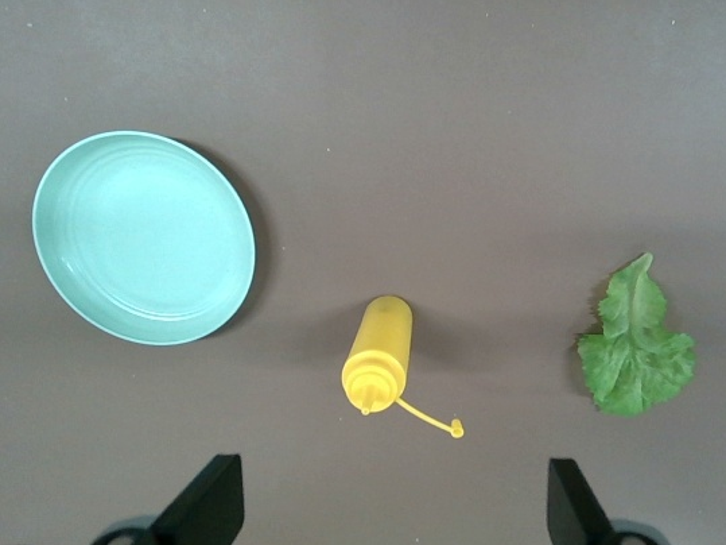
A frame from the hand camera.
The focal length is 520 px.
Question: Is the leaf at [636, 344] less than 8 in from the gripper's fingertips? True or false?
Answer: False.

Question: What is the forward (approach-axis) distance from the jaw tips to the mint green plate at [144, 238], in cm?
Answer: About 33 cm.

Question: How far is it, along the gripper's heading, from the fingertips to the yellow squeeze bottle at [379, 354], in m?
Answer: About 0.22 m.

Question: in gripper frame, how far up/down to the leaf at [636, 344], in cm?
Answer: Down: 4 cm.

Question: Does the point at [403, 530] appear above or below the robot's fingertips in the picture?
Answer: Below.

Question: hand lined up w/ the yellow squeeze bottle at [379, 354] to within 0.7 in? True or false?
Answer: False.

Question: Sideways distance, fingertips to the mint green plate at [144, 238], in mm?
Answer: Left: 258 mm.

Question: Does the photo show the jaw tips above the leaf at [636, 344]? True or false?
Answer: False.

